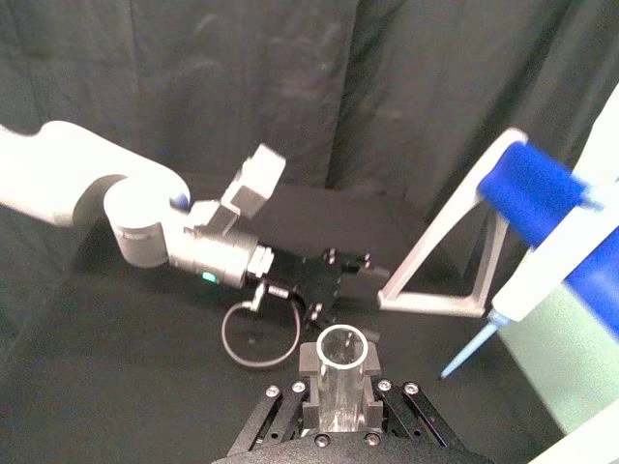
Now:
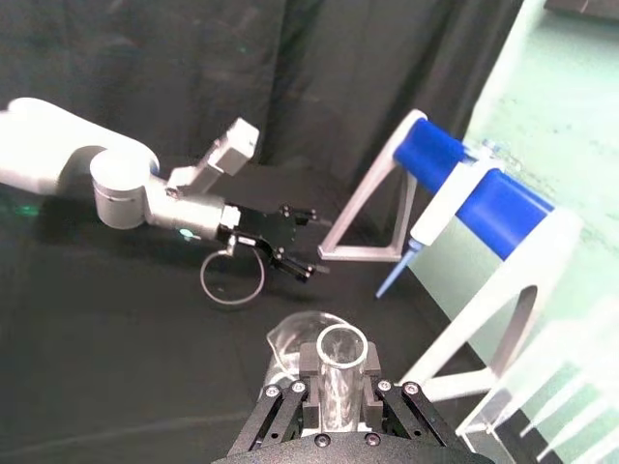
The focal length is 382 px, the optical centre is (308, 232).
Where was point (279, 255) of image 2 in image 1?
[314, 314]
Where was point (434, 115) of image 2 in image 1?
[538, 135]
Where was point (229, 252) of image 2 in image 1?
[254, 306]
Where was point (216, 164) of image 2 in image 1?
[231, 203]
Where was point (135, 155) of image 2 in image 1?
[159, 184]
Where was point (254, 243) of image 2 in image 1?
[287, 295]
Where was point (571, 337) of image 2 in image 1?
out of view
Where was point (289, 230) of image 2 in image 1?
[332, 281]
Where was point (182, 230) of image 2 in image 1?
[204, 274]
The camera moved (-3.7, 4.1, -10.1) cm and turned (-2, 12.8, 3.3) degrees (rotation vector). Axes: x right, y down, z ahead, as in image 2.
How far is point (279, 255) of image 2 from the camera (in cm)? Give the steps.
Same point in image 1: (314, 314)
Lens distortion: small
Without the rotation = (314, 314) rotated by (2, -12.8, -3.3) degrees = (232, 304)
Parallax in y = 304 - 255 = 49 px
Pixels from centre = 304 - 232 = 72 px
Depth = (focal length * move down - pixels from centre * move ahead) / parallax = (382 * 4.1 - 72 * (-10.1)) / 49 = (1566.2 - (-727.2)) / 49 = 2293.4 / 49 = 46.8 cm
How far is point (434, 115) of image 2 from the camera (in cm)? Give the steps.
Same point in image 1: (538, 135)
Lens distortion: small
Without the rotation = (538, 135) rotated by (2, -12.8, -3.3) degrees = (430, 121)
Parallax in y = 121 - 115 = 6 px, too small to triangulate
Estimated depth ~ 90.2 cm
